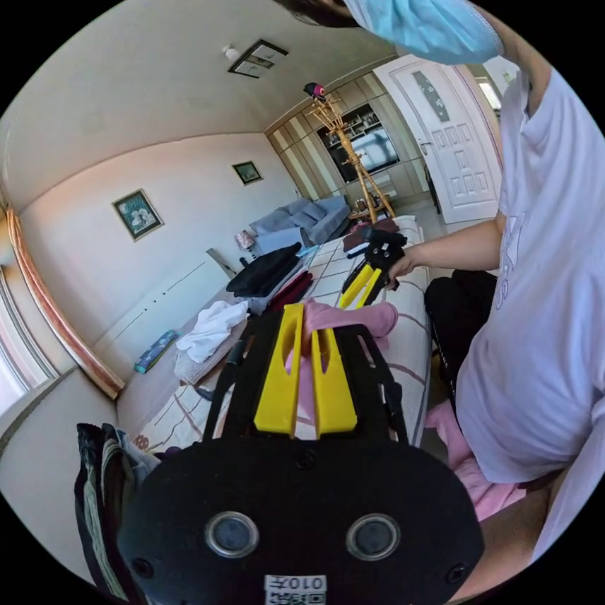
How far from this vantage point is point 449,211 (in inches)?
76.75

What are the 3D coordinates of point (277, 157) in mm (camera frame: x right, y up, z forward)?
(-534, 3212, 3741)

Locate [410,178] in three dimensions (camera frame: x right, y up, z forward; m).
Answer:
(2.080, 2.375, 3.063)

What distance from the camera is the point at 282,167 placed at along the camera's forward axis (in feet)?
12.503

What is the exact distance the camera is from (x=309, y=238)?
264.5cm

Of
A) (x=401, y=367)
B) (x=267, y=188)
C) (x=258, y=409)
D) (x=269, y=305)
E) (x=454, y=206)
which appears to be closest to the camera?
(x=258, y=409)

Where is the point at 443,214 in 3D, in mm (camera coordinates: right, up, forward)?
(1789, 1123, 2020)

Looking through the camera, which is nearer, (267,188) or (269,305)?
(269,305)

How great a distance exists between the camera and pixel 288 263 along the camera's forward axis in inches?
36.64

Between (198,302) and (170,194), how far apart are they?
5.106 feet

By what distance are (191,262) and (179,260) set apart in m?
0.170

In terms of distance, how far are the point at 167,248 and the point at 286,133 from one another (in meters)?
3.513

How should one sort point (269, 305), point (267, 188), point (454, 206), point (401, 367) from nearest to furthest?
point (401, 367)
point (269, 305)
point (454, 206)
point (267, 188)

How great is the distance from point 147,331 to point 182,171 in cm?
229.9

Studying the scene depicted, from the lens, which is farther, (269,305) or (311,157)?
(311,157)

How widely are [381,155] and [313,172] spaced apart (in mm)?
1465

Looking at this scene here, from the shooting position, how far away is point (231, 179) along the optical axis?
2844 mm

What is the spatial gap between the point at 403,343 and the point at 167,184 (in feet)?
10.392

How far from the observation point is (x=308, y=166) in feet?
12.264

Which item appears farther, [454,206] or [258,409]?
[454,206]

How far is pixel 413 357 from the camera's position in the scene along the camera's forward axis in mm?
453

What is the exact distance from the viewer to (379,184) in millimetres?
3355

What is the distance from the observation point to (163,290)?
1.992 metres
